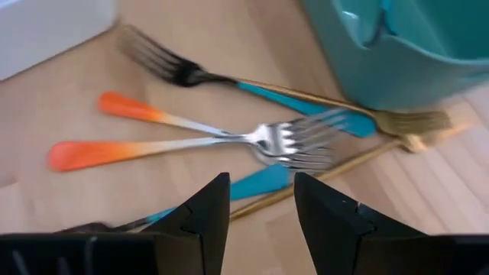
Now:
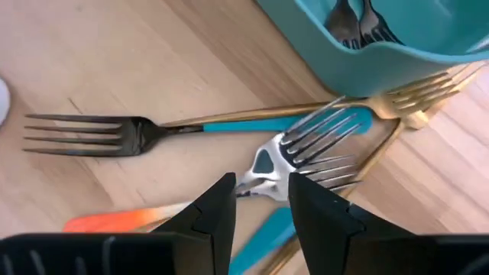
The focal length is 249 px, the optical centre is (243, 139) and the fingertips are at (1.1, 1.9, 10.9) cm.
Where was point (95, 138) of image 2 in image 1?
[160, 63]
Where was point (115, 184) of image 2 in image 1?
[157, 98]
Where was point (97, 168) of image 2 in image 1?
[150, 81]
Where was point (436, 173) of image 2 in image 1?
[417, 191]
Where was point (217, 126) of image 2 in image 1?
[249, 87]
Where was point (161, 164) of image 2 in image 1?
[194, 98]
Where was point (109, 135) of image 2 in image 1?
[170, 65]
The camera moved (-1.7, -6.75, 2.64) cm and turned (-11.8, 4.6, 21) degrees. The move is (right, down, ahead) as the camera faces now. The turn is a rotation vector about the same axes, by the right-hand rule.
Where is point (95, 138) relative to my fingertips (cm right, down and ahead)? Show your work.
Match in image 1: (160, 63)
Lens distortion: small
Corrected for the turn = (160, 63) rotated by (11.8, -4.6, -21) degrees = (96, 44)
Shift in y = 44 - 138 = -94 px
Pixels from centre = 44 - 139 = -95 px
Depth = (focal length * move down - pixels from centre * move ahead) / shift = (249 * (-6.75) - (-95) * 2.64) / (-94) = (-1680.75 - (-250.8)) / (-94) = -1429.95 / (-94) = 15.2 cm
Right of the camera = (x - centre x) * depth / focal length = (95 - 243) * 15.2 / 249 = -9.0 cm
Down from the camera = (y - centre y) * depth / focal length = (138 - 139) * 15.2 / 249 = -0.1 cm
From the fingertips = (right, down, depth) - fingertips = (-9.0, -0.1, 15.2) - (1.1, 1.9, 10.9) = (-10.1, -2.0, 4.3) cm
Between the fingers? no
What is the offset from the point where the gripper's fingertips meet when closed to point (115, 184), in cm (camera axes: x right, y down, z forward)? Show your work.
Match in image 1: (157, 98)
Lens distortion: small
Corrected for the turn = (157, 98) rotated by (11.8, -4.6, -21) degrees = (110, 83)
Shift in y = 83 - 184 = -101 px
Pixels from centre = 83 - 139 = -56 px
Depth = (focal length * move down - pixels from centre * move ahead) / shift = (249 * (-6.75) - (-56) * 2.64) / (-101) = (-1680.75 - (-147.84)) / (-101) = -1532.91 / (-101) = 15.2 cm
Right of the camera = (x - centre x) * depth / focal length = (115 - 243) * 15.2 / 249 = -7.8 cm
Down from the camera = (y - centre y) * depth / focal length = (184 - 139) * 15.2 / 249 = 2.7 cm
From the fingertips = (right, down, depth) - fingertips = (-7.8, 2.7, 15.2) - (1.1, 1.9, 10.9) = (-8.9, 0.8, 4.3) cm
Between the fingers? no
